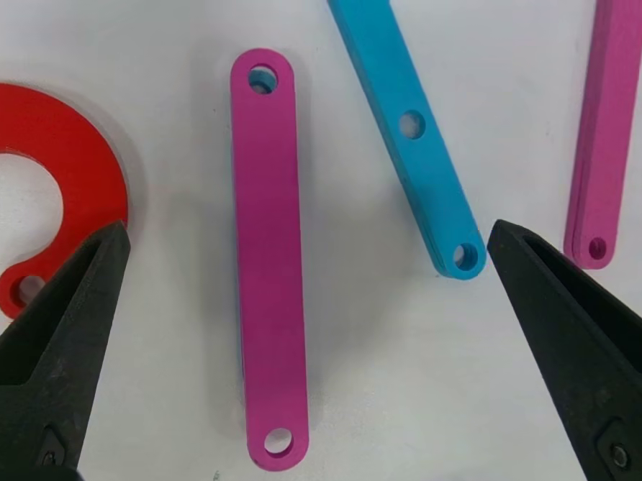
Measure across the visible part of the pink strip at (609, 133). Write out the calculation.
Physical span ≈ 2.0 cm
Opposite edges: (579, 129), (630, 136)
Span in the image = sqrt((630 - 579)^2 + (136 - 129)^2) = 51 px
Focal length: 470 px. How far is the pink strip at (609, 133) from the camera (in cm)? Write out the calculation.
Distance from the camera = focal length * physical span / span in the image = 470 * 2.0 / 51 = 18.4 cm
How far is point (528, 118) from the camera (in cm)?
17.9
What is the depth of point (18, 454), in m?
0.066
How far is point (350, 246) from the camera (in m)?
0.162
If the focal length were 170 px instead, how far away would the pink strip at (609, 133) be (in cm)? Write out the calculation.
Distance from the camera = focal length * physical span / span in the image = 170 * 2.0 / 51 = 6.7 cm
